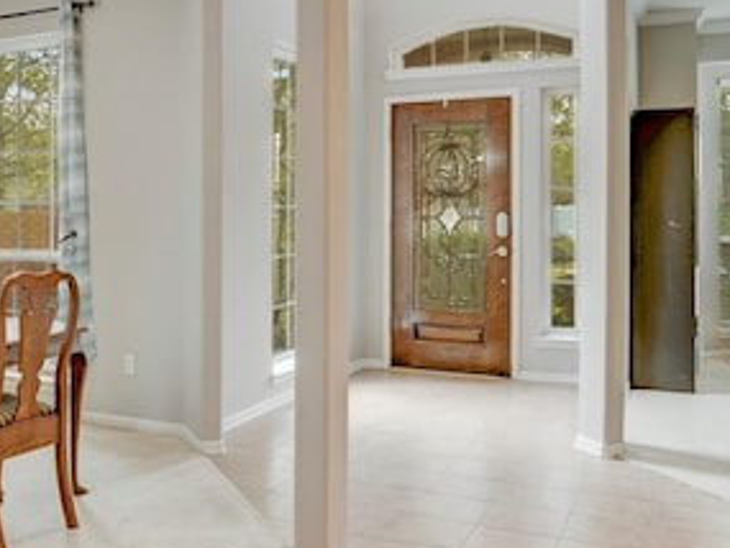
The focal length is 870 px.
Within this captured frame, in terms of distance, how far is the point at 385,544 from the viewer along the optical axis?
343 cm

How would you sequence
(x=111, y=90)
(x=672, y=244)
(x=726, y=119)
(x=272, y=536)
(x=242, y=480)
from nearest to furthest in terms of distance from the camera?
1. (x=272, y=536)
2. (x=242, y=480)
3. (x=111, y=90)
4. (x=672, y=244)
5. (x=726, y=119)

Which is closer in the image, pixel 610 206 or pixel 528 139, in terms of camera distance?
pixel 610 206

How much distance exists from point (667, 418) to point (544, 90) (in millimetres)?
2506

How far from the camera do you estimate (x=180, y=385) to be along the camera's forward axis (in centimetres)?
492

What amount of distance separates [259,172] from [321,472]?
2.65 meters

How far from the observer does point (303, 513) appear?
118 inches

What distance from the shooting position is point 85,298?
4910 mm

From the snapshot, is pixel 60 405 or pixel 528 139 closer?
pixel 60 405

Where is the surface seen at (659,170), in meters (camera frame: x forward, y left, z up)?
(6.44, -2.03, 0.74)

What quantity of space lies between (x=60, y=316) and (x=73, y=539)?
1.92 m

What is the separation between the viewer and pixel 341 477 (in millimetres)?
3067

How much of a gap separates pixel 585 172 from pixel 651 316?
6.69ft

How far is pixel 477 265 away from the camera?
700cm

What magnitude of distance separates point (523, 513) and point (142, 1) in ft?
11.0

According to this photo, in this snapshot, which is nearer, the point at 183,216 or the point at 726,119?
the point at 183,216

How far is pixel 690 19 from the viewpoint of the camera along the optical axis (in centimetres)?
657

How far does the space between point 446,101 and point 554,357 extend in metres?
2.12

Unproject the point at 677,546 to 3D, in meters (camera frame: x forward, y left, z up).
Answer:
(3.56, -1.14, -1.01)

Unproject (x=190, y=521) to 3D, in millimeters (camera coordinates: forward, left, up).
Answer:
(3566, 716, -999)

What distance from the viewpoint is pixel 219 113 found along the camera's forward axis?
4612mm

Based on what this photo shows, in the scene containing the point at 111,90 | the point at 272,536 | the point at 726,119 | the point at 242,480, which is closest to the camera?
the point at 272,536

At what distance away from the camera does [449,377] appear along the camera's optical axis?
6903 millimetres
